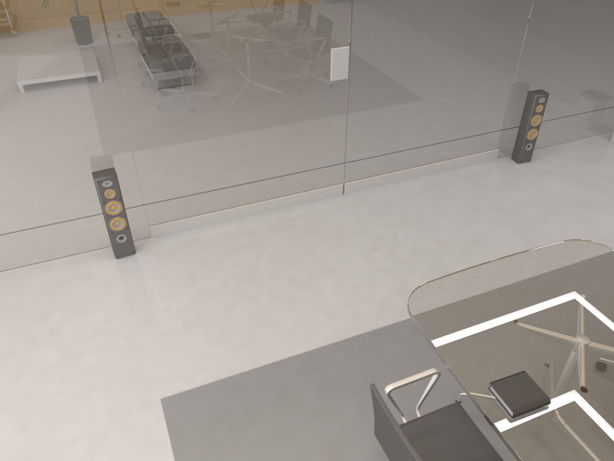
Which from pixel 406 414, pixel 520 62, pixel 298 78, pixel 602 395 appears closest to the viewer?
pixel 602 395

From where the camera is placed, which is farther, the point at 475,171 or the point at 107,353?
the point at 475,171

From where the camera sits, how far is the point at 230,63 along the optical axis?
374cm

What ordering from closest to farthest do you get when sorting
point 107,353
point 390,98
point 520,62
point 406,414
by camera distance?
point 406,414
point 107,353
point 390,98
point 520,62

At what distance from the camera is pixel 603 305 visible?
8.60ft

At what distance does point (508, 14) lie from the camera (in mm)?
4432

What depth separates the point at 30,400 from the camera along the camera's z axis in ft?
9.94

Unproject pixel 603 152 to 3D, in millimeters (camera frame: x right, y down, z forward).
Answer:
(3044, -803, 5458)

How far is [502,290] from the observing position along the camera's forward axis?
8.88 ft

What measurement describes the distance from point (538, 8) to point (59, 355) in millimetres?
4578

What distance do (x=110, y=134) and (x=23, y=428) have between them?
193cm

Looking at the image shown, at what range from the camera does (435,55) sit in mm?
4374

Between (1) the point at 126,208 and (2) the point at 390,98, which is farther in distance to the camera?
(2) the point at 390,98

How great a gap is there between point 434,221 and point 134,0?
2787mm

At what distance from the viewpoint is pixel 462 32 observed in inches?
172

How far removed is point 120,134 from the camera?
12.2 ft

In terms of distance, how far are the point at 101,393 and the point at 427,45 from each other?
3.48m

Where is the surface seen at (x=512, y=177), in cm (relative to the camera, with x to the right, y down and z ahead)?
(195, -50, 504)

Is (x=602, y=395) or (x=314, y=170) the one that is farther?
(x=314, y=170)

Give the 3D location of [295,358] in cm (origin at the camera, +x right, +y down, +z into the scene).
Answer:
(-7, 79, 327)

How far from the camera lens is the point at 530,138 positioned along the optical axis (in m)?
5.11

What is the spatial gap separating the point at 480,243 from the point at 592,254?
4.23 ft

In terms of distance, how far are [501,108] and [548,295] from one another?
2804 millimetres
